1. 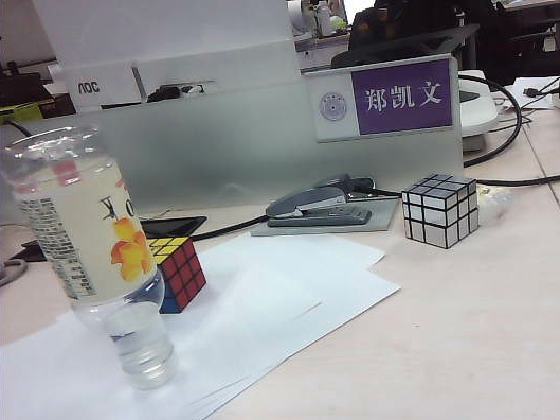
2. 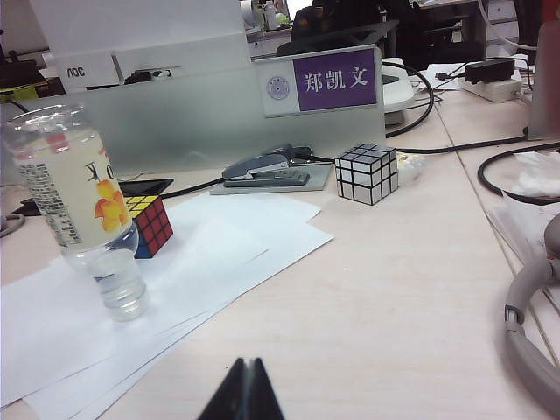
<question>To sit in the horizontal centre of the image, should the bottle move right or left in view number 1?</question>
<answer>right</answer>
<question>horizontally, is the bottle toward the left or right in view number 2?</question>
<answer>left</answer>
